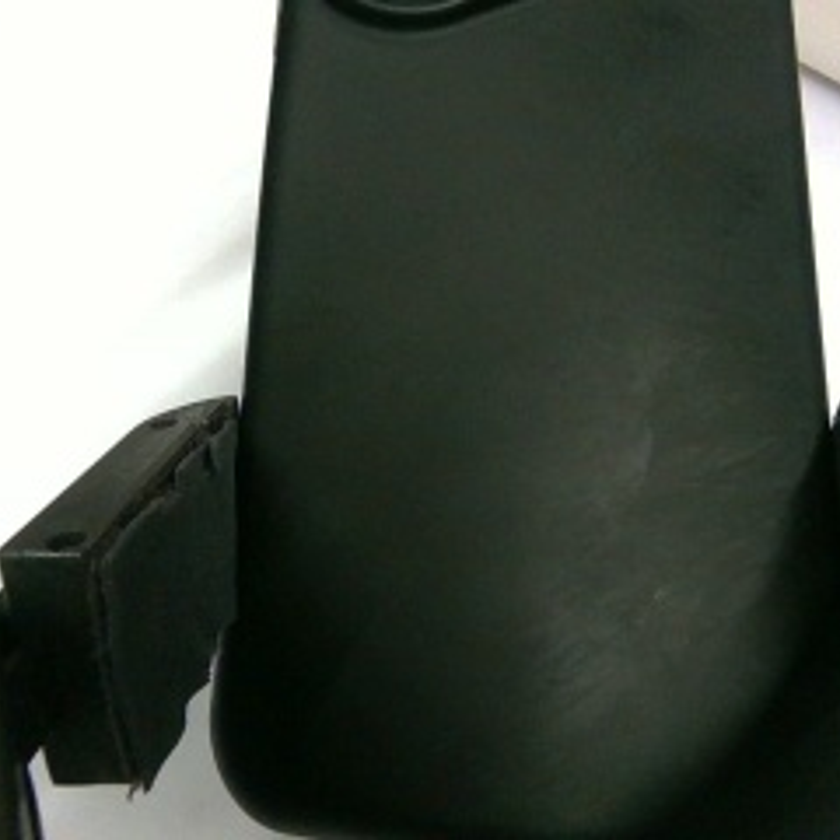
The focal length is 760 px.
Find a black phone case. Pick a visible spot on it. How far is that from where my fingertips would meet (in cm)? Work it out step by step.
Where the fingertips would meet: at (531, 464), depth ≈ 11.2 cm
Black phone case: at (537, 656), depth ≈ 7.9 cm
Ahead = object depth - fingertip depth = 7.9 - 11.2 = -3.3 cm
Right of the fingertips ≈ -0.3 cm
Down from the fingertips ≈ 1.8 cm
Straight-line distance = √(ahead² + right² + down²) = √((-3.3)² + (-0.3)² + 1.8²) = 3.8 cm
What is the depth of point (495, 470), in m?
0.08
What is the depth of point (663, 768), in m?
0.08
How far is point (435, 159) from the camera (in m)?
0.09
